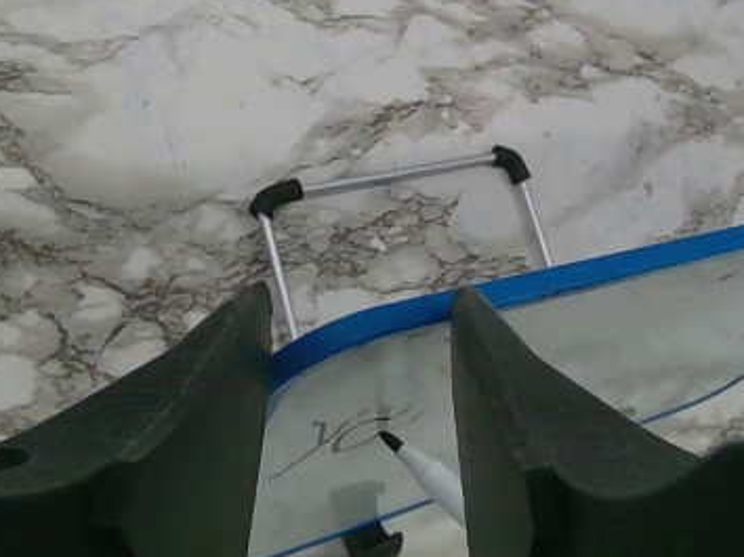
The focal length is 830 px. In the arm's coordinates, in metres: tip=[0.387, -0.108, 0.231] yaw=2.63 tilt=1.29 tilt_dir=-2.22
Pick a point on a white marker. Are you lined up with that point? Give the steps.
White marker: at (429, 476)
Going straight down, the gripper lands at: (359, 308)
Offset right in the image ~ 0.051 m
Offset up in the image ~ -0.023 m
Image right, in the arm's axes = (cos(yaw), sin(yaw)) = (cos(2.63), sin(2.63)) = (-0.872, 0.490)
Image up, in the arm's axes = (-sin(yaw), cos(yaw)) = (-0.490, -0.872)
Move = offset right * image right + offset up * image up = 0.051 * (-0.872, 0.490) + (-0.023) * (-0.490, -0.872) = (-0.033, 0.045) m
New position = tip + move = (0.387, -0.108) + (-0.033, 0.045) = (0.354, -0.063) m
Distance to move = sqrt((-0.033)**2 + 0.045**2) = 0.056 m
Lined up (within 0.02 m)? 0.056 >= 0.02, so no
